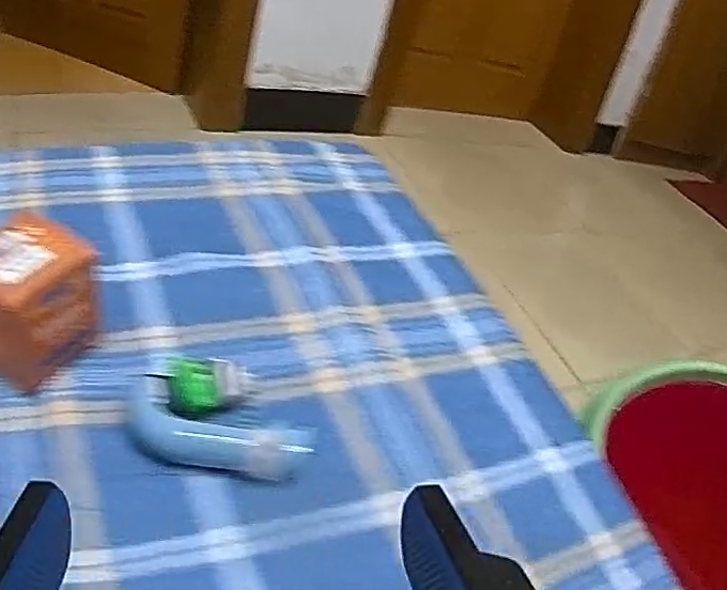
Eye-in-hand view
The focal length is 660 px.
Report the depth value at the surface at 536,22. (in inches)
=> 84.0 in
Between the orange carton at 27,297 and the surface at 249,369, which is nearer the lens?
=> the orange carton at 27,297
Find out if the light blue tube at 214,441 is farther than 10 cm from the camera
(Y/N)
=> Y
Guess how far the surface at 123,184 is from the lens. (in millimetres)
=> 361 mm
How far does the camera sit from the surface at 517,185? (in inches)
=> 75.6 in
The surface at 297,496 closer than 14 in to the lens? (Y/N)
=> Y
